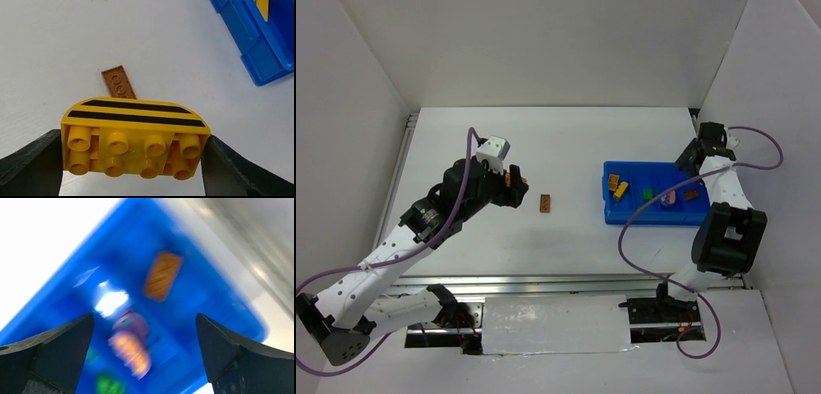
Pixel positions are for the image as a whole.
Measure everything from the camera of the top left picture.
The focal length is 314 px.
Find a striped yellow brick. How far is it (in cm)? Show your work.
Position in the image: (134, 137)
Endpoints: (133, 174), (137, 100)
Span in the image = √((137 − 133)² + (174 − 100)²) = 74 px
Real span ≈ 3.4 cm
Depth = focal length × real span ÷ span in the image = 314 × 3.4 ÷ 74 = 14.4 cm
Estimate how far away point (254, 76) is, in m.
0.472
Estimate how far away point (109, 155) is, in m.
0.137
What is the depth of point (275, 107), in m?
0.475
